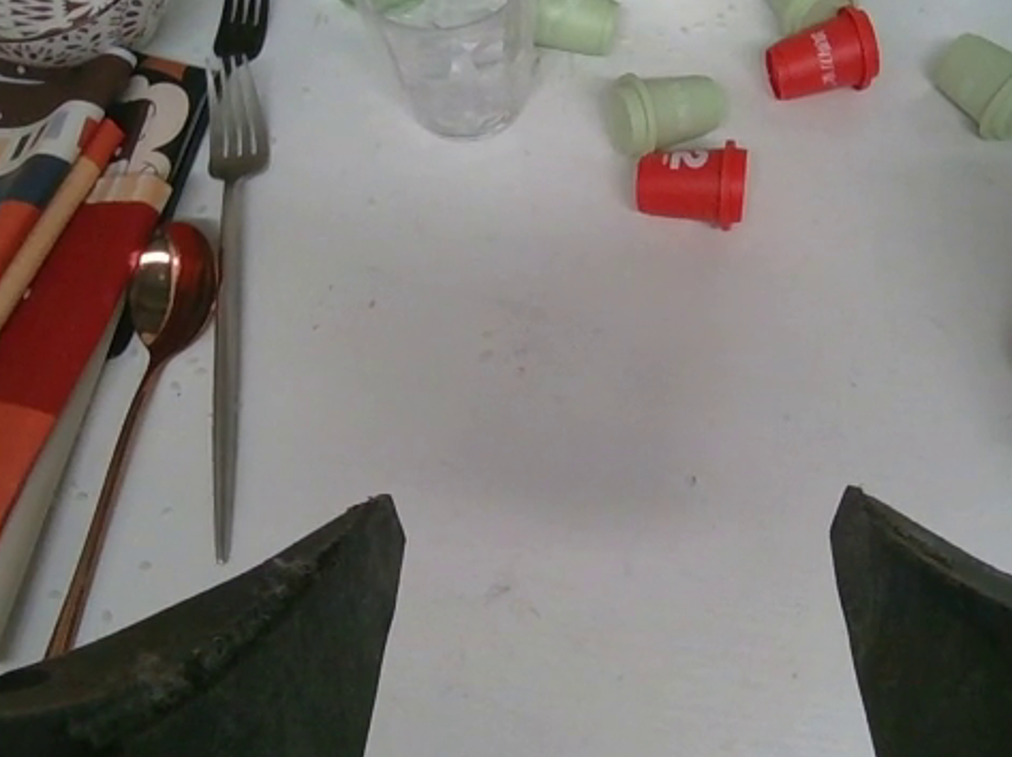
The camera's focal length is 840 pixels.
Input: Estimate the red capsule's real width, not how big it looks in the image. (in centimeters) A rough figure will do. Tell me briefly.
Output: Approximately 3 cm.
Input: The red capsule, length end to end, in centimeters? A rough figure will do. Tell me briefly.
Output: I'd put the red capsule at 4 cm.
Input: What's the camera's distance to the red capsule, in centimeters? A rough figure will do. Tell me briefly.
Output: It's about 33 cm away.
